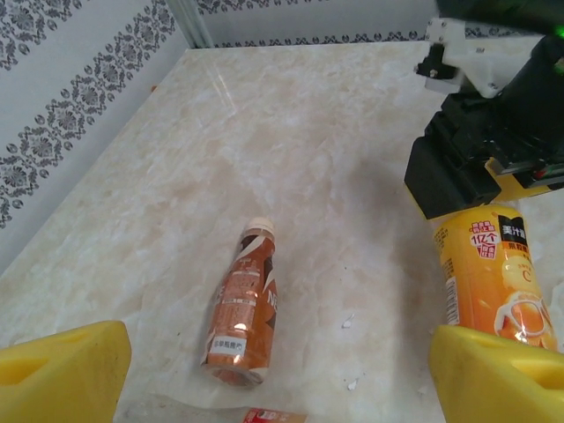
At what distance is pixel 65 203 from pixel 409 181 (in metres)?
0.520

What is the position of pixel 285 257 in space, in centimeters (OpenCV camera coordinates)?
(1.0, 4.7, 37.4)

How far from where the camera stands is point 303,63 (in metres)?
0.570

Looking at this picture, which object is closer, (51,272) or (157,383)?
(157,383)

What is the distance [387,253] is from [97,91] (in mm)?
546

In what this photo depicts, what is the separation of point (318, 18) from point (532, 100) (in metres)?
0.534

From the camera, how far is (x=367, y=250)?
35.1 cm

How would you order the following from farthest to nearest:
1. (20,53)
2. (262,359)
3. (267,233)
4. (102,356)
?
1. (20,53)
2. (267,233)
3. (262,359)
4. (102,356)

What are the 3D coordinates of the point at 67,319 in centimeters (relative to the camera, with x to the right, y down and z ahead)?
(-25.2, 12.7, 41.4)

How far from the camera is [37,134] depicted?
0.520 meters

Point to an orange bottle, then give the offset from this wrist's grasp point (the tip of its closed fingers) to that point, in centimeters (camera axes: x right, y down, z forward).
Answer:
(493,274), offset (14.0, 0.5, 12.8)

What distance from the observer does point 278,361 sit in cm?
31.5

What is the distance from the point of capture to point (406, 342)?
29.3 centimetres

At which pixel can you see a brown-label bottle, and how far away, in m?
(242,308), 0.291 m

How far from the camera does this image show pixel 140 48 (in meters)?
0.651

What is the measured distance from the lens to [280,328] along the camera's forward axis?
33.2cm

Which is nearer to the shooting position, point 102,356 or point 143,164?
point 102,356

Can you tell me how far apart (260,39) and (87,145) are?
0.397 m

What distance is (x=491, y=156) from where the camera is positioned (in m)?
0.210
